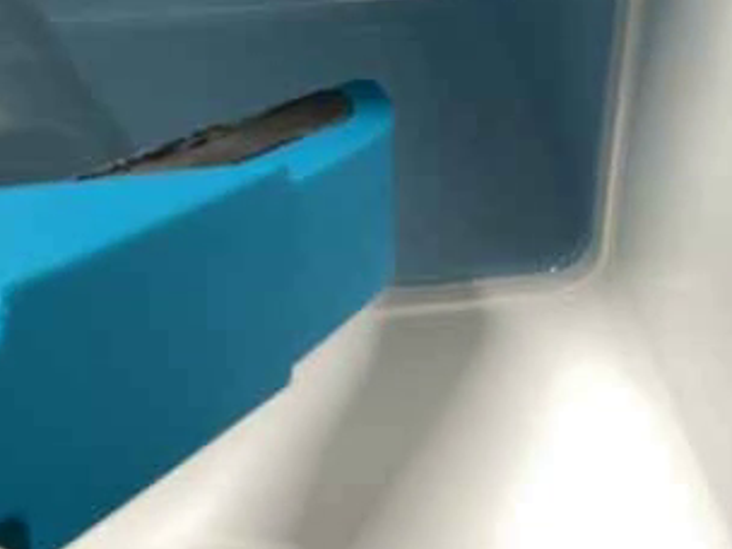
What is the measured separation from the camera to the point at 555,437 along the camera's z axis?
19.1 centimetres

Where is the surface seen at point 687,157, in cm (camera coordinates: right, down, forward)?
(5.3, -1.9, 16.9)

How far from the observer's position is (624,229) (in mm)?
202

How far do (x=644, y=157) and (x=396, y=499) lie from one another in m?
0.08

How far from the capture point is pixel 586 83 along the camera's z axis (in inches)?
8.27

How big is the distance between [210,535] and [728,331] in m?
0.09

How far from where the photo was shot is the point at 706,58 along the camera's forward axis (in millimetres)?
157

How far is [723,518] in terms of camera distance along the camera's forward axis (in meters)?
0.17

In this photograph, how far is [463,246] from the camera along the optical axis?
23.0 cm

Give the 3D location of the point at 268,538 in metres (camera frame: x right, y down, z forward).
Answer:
(-0.016, 0.044, 0.179)

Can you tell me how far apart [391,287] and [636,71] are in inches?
2.74

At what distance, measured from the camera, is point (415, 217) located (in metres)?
0.24

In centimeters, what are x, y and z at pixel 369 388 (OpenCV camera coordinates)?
(0.1, 2.2, 20.4)

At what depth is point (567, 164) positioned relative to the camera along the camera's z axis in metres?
0.23

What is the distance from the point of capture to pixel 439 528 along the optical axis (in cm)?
17.8
